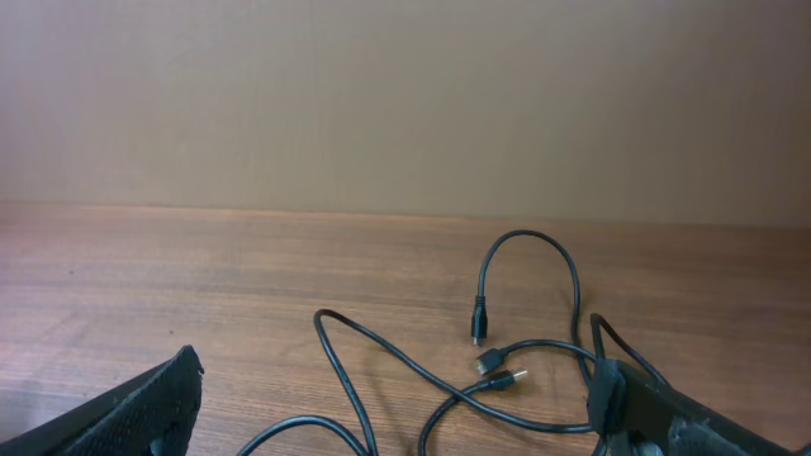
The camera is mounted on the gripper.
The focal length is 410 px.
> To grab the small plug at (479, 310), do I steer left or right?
Right.
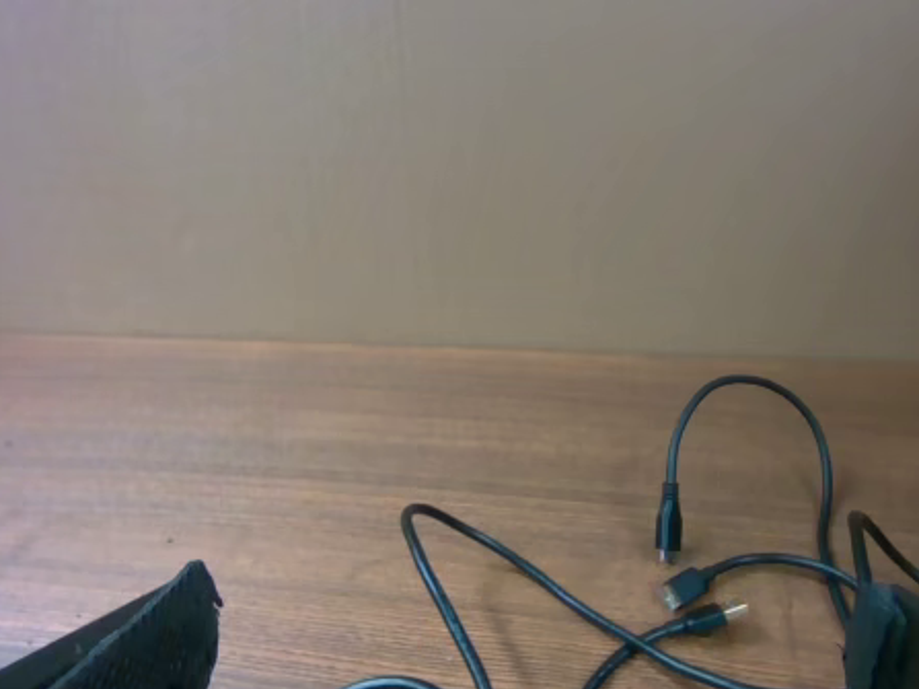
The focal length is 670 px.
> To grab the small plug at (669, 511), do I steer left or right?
Right.
